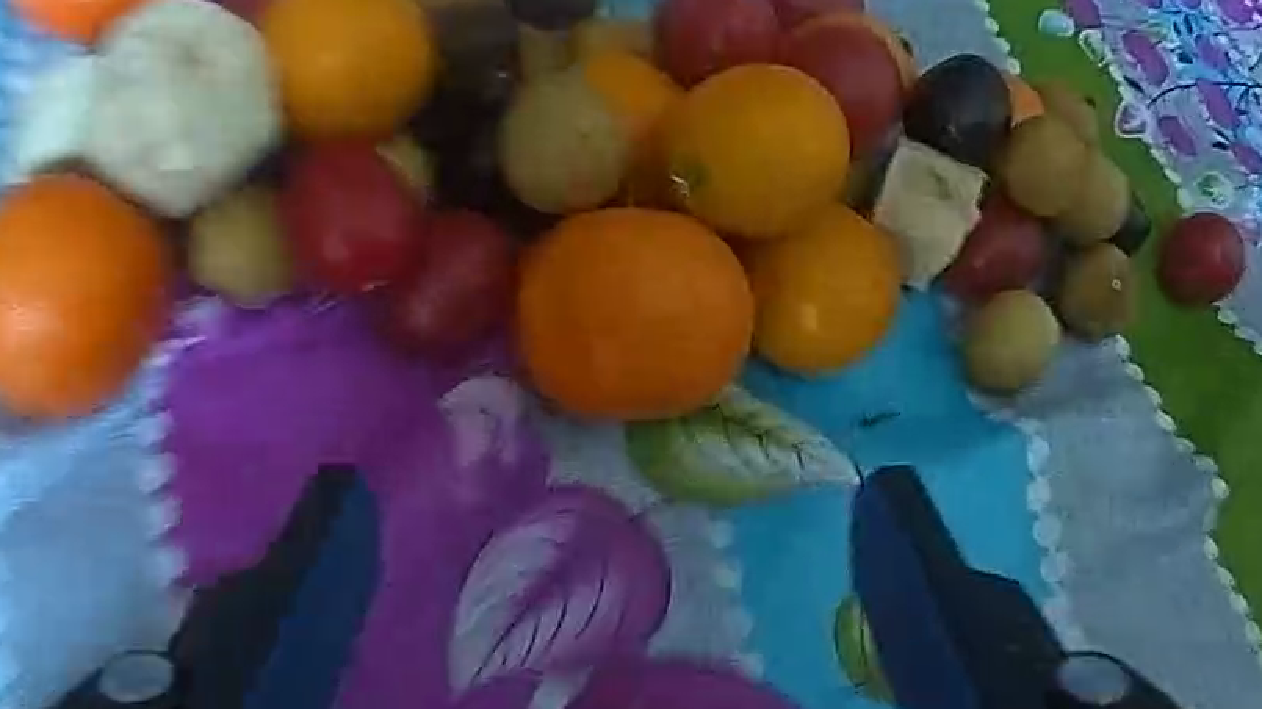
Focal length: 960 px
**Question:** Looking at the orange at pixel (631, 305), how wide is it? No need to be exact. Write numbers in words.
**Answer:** Four centimetres.

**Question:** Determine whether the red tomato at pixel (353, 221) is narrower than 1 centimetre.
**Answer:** No.

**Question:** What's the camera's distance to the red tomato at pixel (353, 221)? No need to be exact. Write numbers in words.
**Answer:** Sixteen centimetres.

